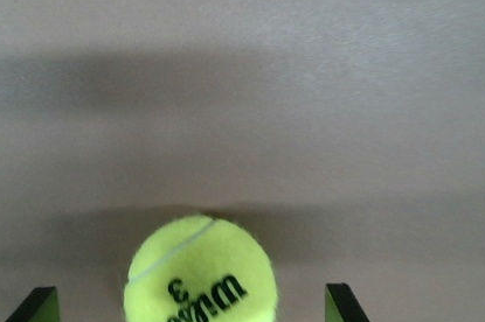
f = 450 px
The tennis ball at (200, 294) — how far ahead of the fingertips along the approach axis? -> 21 millimeters
